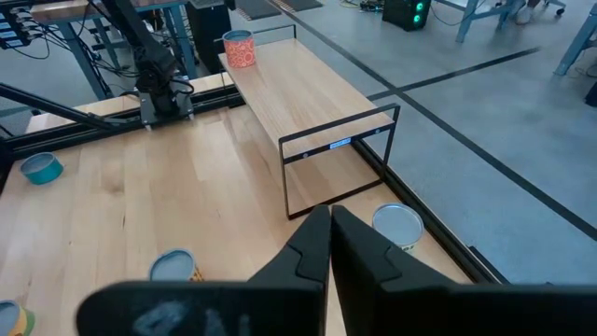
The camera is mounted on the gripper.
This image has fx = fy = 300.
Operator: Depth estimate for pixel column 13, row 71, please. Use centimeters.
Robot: about 269.2 centimeters
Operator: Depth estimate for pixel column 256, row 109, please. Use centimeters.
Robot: about 53.1 centimeters
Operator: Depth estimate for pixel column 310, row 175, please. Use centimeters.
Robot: about 61.3 centimeters
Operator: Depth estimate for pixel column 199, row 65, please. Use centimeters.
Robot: about 275.5 centimeters
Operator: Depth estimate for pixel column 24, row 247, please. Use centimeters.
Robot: about 51.5 centimeters
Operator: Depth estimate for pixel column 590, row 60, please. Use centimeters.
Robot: about 264.7 centimeters
